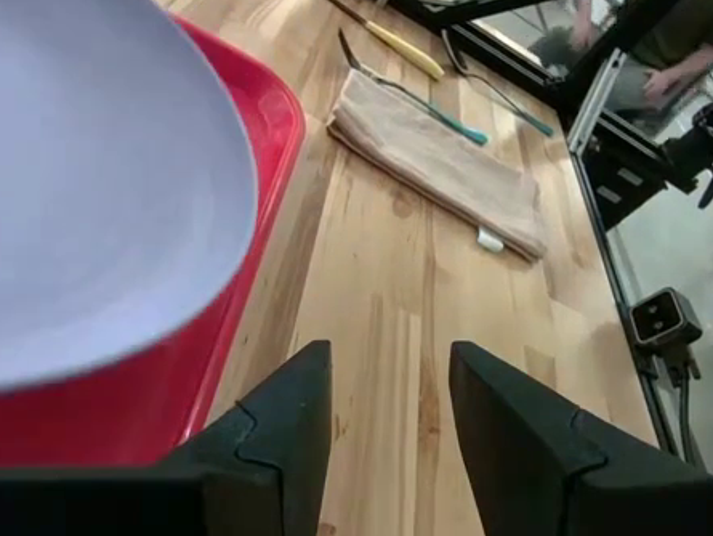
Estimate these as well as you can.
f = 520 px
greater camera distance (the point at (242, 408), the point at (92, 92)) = the point at (92, 92)
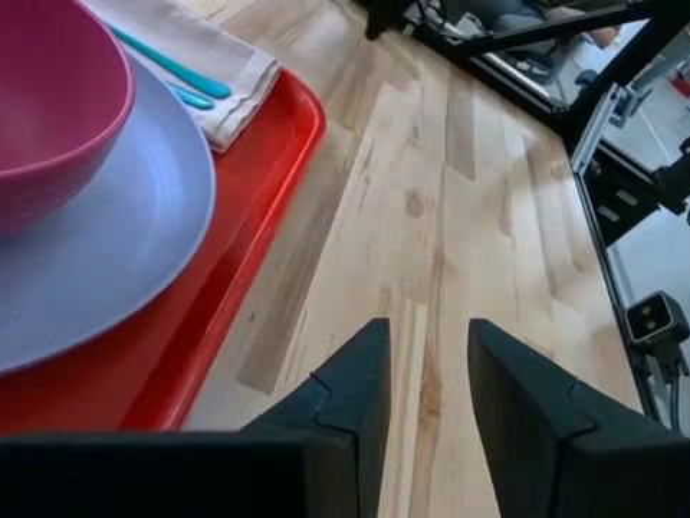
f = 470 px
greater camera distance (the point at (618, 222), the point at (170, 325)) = the point at (618, 222)
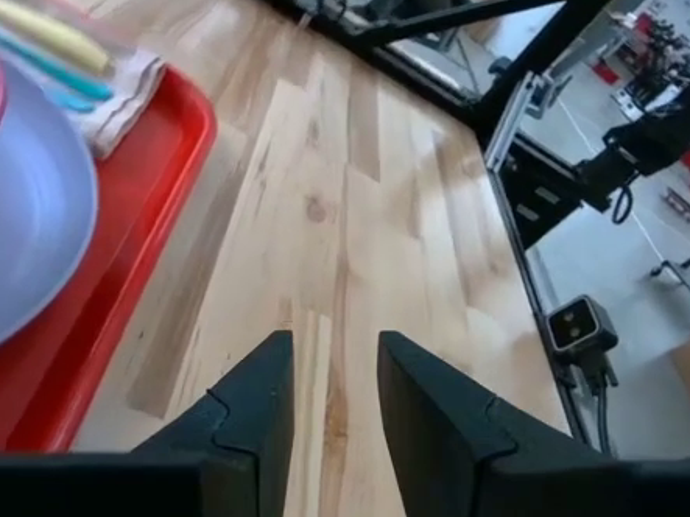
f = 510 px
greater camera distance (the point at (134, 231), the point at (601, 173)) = the point at (601, 173)
